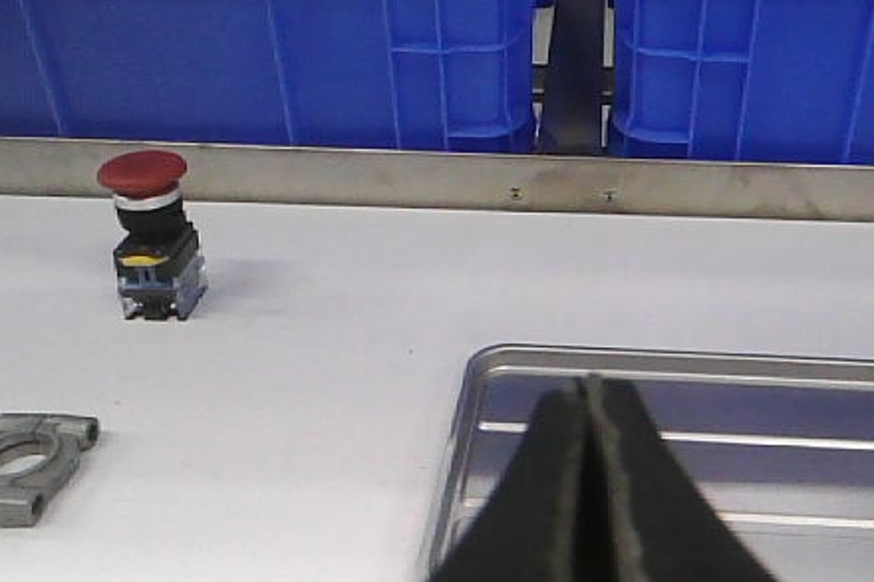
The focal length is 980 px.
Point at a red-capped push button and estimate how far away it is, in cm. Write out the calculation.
Position in the image: (142, 175)
Endpoints: (98, 175), (181, 175)
Size in pixels = 181 − 98 = 83 px
Real size ≈ 3.7 cm
Depth = focal length × real size / size in pixels = 980 × 3.7 / 83 = 43.7 cm
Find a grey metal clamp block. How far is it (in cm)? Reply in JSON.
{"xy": [8, 499], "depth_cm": 35.3}
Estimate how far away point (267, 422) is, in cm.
41.3
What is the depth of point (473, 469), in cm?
38.4
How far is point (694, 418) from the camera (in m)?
0.418
